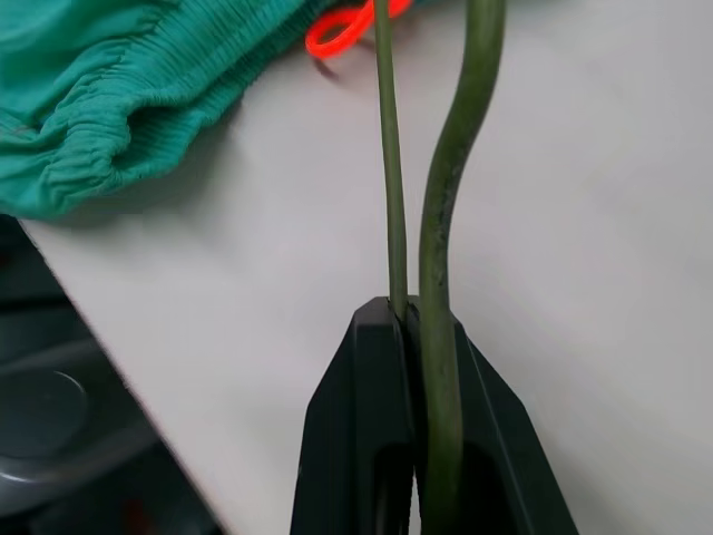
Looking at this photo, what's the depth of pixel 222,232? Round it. 6 inches.
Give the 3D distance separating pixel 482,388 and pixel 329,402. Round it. 1 inch.
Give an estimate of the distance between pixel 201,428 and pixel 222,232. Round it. 3 inches.
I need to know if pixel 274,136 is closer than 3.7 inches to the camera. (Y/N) N.
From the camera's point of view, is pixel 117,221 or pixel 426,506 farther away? Pixel 117,221.
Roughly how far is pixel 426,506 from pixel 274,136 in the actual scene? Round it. 6 inches.
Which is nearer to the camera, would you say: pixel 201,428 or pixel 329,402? Pixel 329,402.
